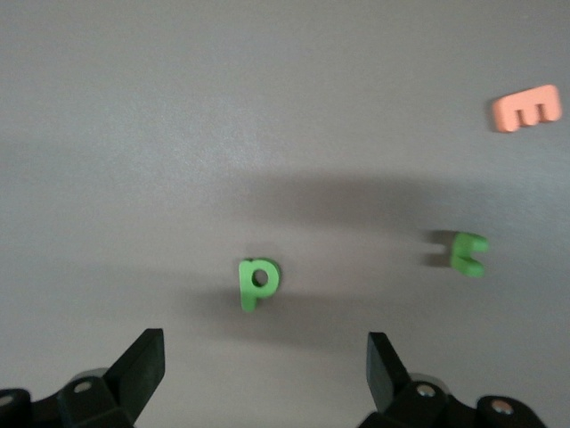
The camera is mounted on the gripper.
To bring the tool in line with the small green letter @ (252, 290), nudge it left.
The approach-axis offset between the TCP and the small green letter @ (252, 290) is 5.7 centimeters.
